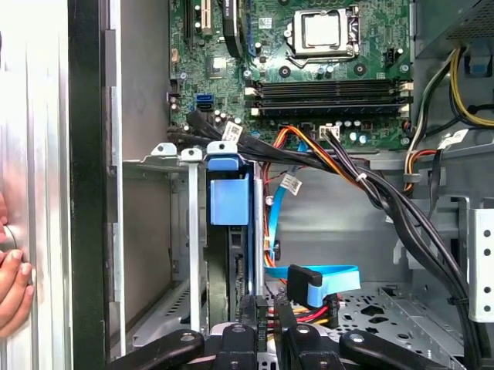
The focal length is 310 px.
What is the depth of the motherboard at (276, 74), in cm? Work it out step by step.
Actual span: about 24.4 cm
Edge pixels: (170, 74), (411, 74)
Apparent span = 411 - 170 = 241 px
Depth = focal length * actual span / apparent span = 310 * 24.4 / 241 = 31.4 cm
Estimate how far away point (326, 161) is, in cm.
25.7
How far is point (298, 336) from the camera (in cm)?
10.6
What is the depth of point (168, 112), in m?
0.315
